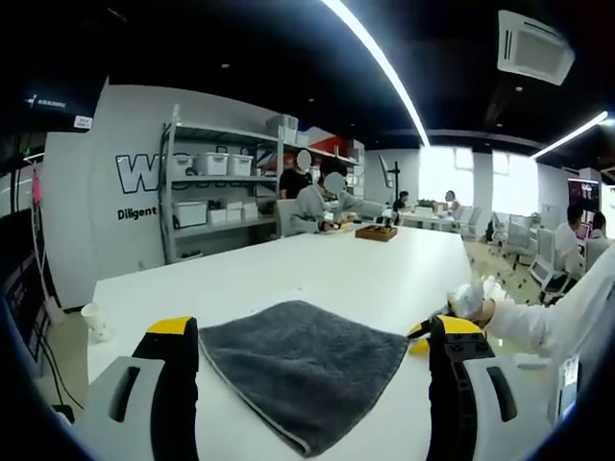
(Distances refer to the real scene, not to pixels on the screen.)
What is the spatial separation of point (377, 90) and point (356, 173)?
2.46m

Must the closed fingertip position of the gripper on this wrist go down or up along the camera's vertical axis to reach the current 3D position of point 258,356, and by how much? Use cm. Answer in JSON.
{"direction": "down", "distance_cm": 19.3}

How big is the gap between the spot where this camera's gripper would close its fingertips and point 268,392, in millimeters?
262

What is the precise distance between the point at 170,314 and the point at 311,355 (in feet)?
1.36

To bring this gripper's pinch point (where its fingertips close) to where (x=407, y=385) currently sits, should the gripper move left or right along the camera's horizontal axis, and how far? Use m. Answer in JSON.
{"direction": "right", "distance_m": 0.181}

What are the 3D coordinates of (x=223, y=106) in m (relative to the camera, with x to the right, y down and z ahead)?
(-1.321, -1.876, 2.436)

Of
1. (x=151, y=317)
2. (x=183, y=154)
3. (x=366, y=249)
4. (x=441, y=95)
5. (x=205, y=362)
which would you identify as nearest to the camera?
(x=205, y=362)

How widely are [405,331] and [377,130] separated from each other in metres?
5.51

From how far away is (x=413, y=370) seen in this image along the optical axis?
0.969 feet

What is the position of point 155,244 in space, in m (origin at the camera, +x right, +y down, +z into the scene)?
(-1.915, 0.170, 1.955)

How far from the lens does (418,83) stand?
2383 mm

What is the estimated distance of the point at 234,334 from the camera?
392 mm

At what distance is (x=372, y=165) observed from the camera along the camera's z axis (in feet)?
20.82

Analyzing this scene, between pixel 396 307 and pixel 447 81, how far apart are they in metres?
3.60

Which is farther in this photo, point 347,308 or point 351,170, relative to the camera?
point 351,170

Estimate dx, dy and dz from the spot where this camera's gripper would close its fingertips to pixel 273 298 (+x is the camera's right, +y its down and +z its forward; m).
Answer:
(-0.116, 0.162, 0.483)

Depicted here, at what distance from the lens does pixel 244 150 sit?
2882 mm

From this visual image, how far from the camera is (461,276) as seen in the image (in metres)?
0.71

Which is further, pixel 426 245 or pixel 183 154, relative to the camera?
pixel 183 154

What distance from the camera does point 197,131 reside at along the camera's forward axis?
179.8 centimetres

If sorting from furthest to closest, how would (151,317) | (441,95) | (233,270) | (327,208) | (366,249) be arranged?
1. (441,95)
2. (327,208)
3. (366,249)
4. (233,270)
5. (151,317)

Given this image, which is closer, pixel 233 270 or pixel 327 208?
pixel 233 270

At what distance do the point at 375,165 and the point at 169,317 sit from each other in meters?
6.81

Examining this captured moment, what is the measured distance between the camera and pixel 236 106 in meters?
2.62

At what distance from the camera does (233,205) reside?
8.247 feet

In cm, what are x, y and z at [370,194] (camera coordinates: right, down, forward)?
(196.1, -119.4, 645.4)

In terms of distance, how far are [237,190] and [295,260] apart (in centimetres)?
234.7
